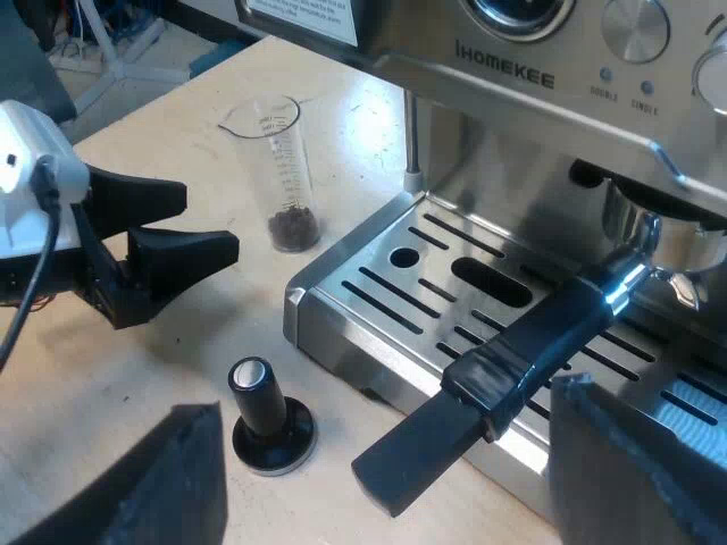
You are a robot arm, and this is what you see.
Input: Tell me the distance from the camera to the espresso machine @ 477,284. Report lengths in cm. Roughly is fine. Leave out the unit.
Output: 43
Input: Is the black-knobbed tamper @ 270,420 out past 28cm from the camera? True or false?
Output: True
Input: From the camera's point of view, is the holder @ 534,352 or the surface at 68,336 farther away?
Output: surface at 68,336
Input: the surface at 214,195 or the surface at 265,86 nearer to camera
Output: surface at 214,195
Input: What's the distance to the surface at 535,469 from the camera position? Report lengths in cm. Roughly is fine. Leave out the unit.
Output: 35
Input: Along the viewing direction, how far away is the surface at 190,144? Report lengths in cm. Roughly is fine. Leave out the unit.
Output: 67
